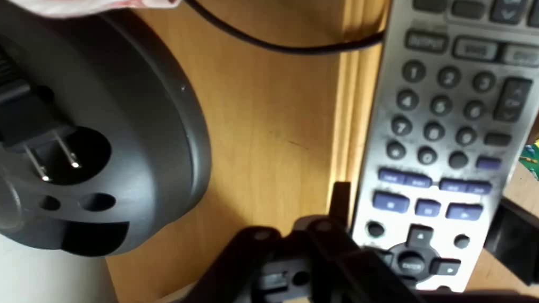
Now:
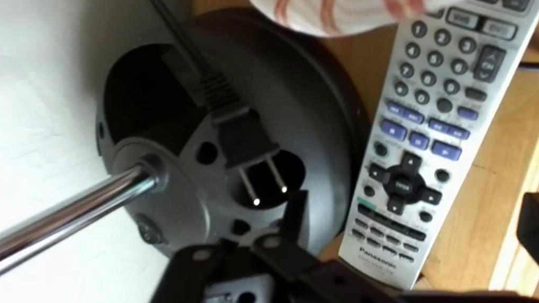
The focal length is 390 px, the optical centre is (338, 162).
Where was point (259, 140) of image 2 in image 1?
[38, 118]
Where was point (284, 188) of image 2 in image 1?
[75, 165]
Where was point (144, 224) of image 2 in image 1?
out of view
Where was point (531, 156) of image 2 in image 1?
[332, 132]
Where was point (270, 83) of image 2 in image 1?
[67, 60]
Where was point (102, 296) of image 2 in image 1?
out of view
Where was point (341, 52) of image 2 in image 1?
[161, 28]
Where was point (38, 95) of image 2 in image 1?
out of view
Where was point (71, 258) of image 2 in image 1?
out of view
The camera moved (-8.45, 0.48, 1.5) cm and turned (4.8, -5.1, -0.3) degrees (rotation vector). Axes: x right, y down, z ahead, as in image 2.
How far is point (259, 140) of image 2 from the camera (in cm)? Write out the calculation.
In image 1: (38, 118)
Lens distortion: small
Corrected for the turn = (38, 118) rotated by (-4.8, 5.1, 0.3) degrees = (91, 151)
Shift in x = 91 - 259 = -168 px
Pixels from centre = 91 - 338 = -247 px
Depth = (focal length * move right - pixels from centre * move ahead) / shift = (390 * (-8.45) - (-247) * 1.5) / (-168) = (-3295.5 - (-370.5)) / (-168) = -2925 / (-168) = 17.4 cm
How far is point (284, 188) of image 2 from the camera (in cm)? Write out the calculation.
In image 1: (75, 165)
Lens distortion: small
Corrected for the turn = (75, 165) rotated by (-4.8, 5.1, 0.3) degrees = (122, 196)
Shift in x = 122 - 284 = -162 px
Pixels from centre = 122 - 338 = -216 px
Depth = (focal length * move right - pixels from centre * move ahead) / shift = (390 * (-8.45) - (-216) * 1.5) / (-162) = (-3295.5 - (-324)) / (-162) = -2971.5 / (-162) = 18.3 cm
